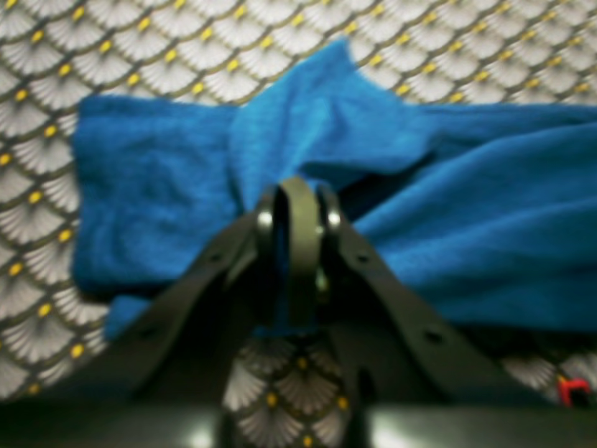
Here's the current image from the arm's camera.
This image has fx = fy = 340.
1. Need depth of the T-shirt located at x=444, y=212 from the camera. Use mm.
203 millimetres
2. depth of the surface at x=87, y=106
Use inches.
7.6 inches
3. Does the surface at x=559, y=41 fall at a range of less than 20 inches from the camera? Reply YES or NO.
YES
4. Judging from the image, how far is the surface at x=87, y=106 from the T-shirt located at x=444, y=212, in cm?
21.7 centimetres
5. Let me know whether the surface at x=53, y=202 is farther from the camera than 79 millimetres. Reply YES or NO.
YES
